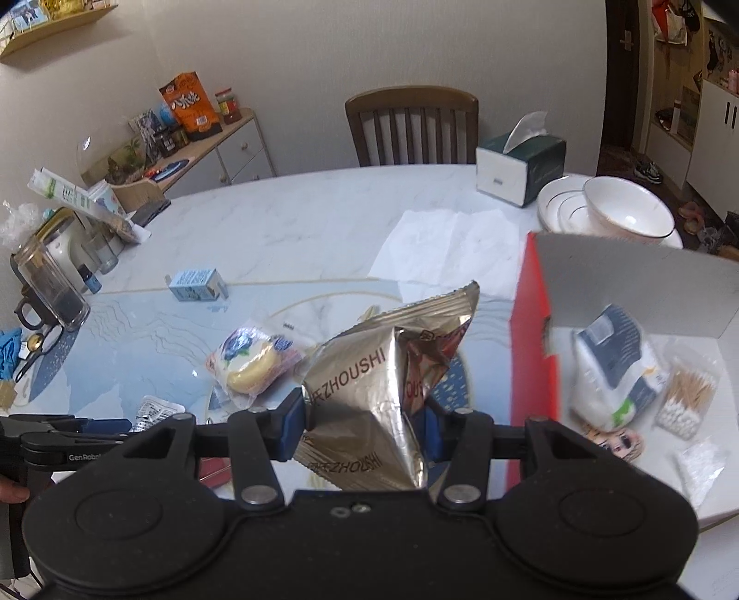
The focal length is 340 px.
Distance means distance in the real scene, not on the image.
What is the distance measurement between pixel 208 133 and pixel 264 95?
0.260 metres

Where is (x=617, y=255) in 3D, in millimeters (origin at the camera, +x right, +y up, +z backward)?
(207, 49, -219)

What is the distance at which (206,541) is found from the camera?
0.040 m

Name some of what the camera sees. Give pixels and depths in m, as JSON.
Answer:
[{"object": "gold packet", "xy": [374, 397], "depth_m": 0.110}]

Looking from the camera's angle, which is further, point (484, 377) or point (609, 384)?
point (484, 377)

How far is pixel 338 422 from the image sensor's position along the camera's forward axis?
115 mm

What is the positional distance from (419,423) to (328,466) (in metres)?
0.039

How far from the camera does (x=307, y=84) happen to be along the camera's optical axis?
994mm

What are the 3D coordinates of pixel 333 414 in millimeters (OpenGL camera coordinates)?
(-10, -34, -116)

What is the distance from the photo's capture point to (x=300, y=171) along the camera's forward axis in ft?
4.201

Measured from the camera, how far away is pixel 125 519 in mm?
40

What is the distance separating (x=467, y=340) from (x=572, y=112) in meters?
1.122

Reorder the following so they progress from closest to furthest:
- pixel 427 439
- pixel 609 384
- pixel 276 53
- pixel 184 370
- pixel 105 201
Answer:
pixel 427 439
pixel 609 384
pixel 184 370
pixel 105 201
pixel 276 53

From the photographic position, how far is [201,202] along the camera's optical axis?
2.111 ft

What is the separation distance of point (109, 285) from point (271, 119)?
91.2cm

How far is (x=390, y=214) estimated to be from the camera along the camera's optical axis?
0.472 metres

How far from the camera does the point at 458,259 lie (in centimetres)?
37.9

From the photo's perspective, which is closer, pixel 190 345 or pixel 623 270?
pixel 623 270
